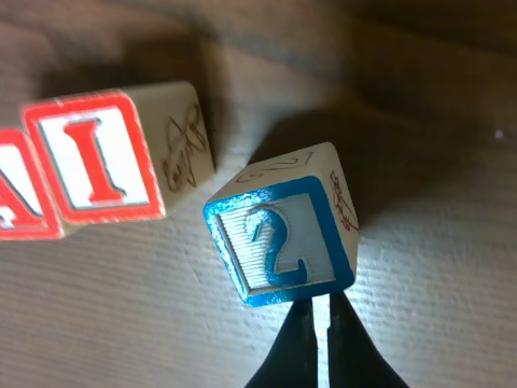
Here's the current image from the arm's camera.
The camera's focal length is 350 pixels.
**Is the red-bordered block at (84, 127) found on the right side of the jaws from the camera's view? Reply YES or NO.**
NO

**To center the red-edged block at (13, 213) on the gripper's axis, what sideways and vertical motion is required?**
3.0 inches to the left / 1.1 inches up

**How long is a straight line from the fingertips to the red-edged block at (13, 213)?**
3.3 inches

